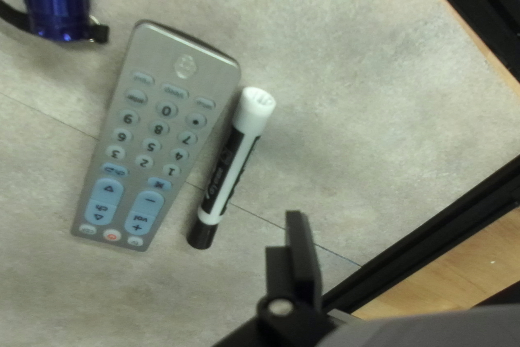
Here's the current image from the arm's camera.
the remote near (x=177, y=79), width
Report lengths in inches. about 2 in
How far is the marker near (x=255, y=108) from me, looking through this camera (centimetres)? about 22 cm
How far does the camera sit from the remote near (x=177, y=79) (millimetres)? about 190 mm
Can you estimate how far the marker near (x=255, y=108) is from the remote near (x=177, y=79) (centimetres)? about 4 cm
